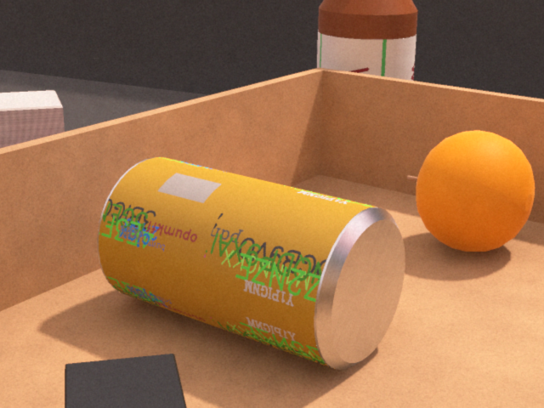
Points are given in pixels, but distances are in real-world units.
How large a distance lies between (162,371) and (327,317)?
0.231 ft

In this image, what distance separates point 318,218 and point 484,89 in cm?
52.6

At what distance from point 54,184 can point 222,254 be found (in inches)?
4.26

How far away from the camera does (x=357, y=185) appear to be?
1.906 ft

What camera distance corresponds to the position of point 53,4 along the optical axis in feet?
3.30

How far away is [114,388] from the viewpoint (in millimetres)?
271

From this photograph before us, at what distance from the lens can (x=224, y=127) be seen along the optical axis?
0.51 metres

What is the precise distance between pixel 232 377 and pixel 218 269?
0.04 meters

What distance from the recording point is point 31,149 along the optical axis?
395 mm

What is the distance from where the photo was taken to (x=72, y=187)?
1.378ft

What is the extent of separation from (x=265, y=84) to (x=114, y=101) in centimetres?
33.0

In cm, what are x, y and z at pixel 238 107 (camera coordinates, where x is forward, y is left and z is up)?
(51.3, 2.0, 5.6)

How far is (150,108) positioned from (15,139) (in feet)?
0.79

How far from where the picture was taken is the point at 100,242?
38.3cm

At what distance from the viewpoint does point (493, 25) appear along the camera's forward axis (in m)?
0.80

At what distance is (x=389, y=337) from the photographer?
14.96 inches

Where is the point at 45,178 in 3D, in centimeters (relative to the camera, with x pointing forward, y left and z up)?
(40.5, 10.4, 1.1)

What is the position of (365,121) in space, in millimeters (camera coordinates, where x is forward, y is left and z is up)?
(570, -61, 53)
